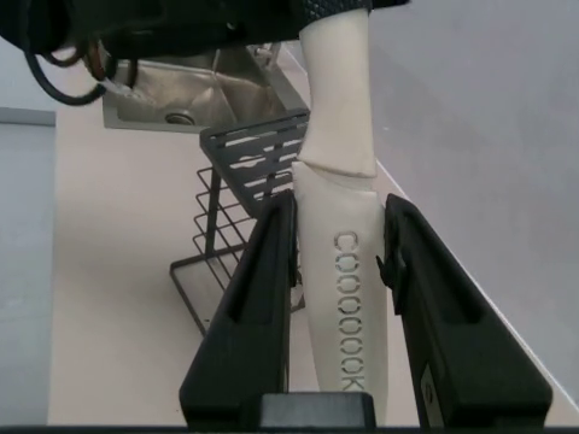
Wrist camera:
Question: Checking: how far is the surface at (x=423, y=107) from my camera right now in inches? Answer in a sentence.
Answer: The scene depth at the surface at (x=423, y=107) is 29.5 inches.

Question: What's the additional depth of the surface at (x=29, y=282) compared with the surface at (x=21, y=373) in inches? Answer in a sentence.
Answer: The camera's distance to the surface at (x=29, y=282) is greater than its distance to the surface at (x=21, y=373) by 7.0 inches.

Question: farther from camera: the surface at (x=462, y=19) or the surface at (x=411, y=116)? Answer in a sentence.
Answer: Between the surface at (x=462, y=19) and the surface at (x=411, y=116), the more distant from the lens is the surface at (x=411, y=116).

